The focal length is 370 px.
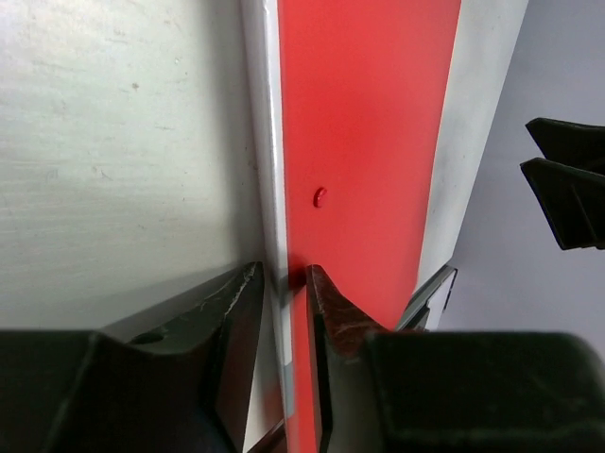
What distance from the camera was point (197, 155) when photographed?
11.0 centimetres

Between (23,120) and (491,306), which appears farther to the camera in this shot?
(491,306)

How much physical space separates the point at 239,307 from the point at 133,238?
0.035 metres

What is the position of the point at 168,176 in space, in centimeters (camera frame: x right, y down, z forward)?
(-3.6, -1.5, 10.4)

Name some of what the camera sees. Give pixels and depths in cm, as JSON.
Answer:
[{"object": "folder", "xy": [369, 142], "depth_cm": 19.4}]

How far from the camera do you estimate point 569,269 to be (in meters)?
0.602

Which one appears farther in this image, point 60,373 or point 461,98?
point 461,98

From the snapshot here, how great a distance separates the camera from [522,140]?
23.69 inches

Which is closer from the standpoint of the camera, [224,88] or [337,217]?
[224,88]

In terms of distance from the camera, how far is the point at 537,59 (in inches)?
22.54

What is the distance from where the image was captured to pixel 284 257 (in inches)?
5.67

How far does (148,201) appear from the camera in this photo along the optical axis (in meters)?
0.101

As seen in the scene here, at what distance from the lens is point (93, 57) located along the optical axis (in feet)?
0.258

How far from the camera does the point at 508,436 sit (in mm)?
29

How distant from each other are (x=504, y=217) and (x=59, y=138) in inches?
27.36

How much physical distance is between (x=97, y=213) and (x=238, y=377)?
5.9cm

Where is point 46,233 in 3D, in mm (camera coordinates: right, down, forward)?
(-55, 1, 82)

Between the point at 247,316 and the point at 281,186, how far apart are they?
46 millimetres
